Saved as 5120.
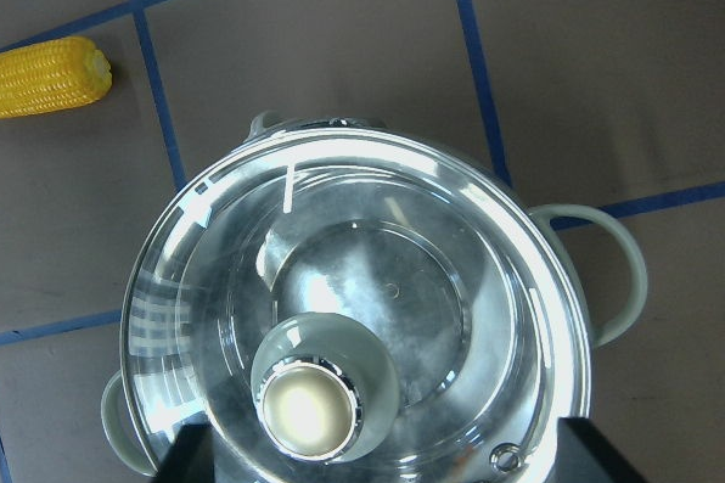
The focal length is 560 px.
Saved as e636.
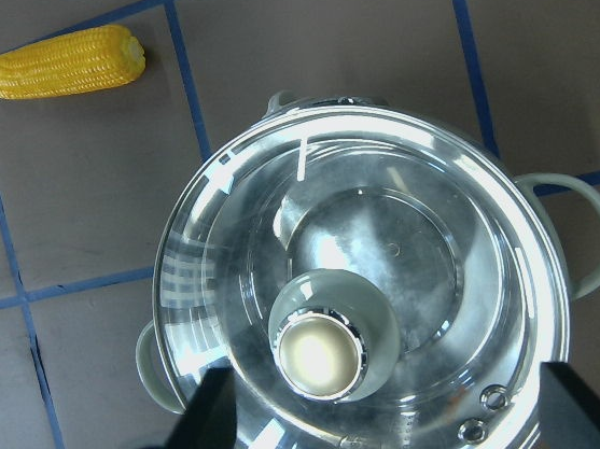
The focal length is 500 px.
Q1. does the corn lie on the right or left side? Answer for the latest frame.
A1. left

